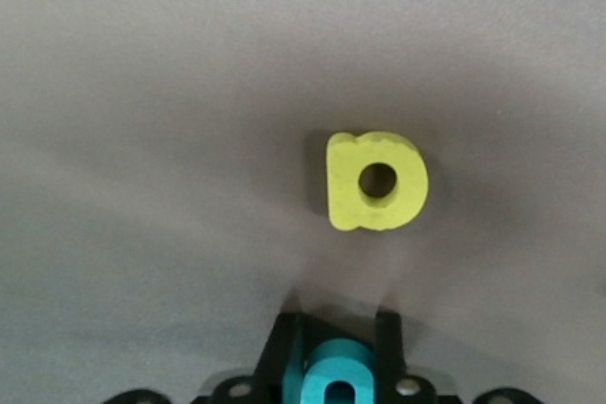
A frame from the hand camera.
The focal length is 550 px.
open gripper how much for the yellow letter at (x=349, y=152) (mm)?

25 mm.

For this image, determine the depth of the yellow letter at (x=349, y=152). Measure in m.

0.134 m.

